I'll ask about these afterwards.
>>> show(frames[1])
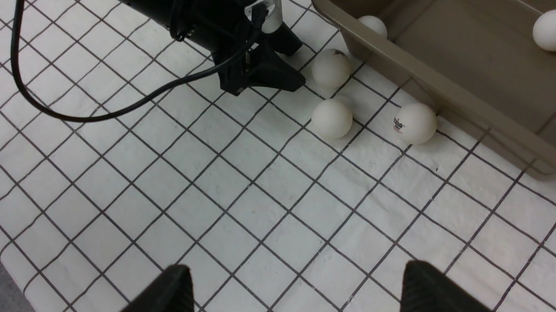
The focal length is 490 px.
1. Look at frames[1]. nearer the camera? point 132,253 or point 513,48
point 132,253
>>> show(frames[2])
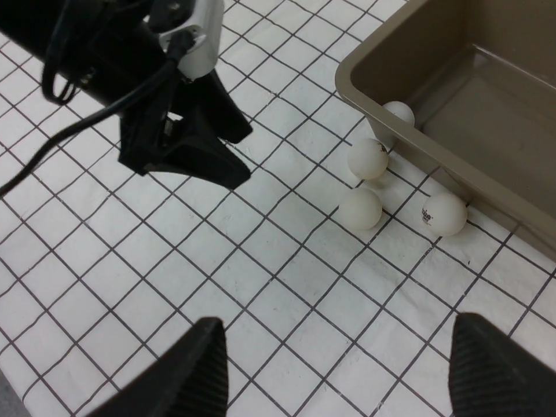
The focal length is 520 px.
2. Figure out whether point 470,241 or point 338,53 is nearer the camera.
point 470,241
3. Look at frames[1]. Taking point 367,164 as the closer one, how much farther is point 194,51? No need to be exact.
around 6cm
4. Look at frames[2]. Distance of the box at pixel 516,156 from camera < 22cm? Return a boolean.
false
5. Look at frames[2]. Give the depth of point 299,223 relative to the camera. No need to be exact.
around 44cm
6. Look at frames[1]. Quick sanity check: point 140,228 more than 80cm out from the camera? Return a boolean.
false
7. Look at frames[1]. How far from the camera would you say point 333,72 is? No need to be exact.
around 44cm
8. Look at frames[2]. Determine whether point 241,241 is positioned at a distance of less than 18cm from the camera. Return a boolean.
false
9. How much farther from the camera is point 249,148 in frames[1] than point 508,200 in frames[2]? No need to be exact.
7cm
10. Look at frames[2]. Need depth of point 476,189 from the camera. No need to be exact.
around 36cm
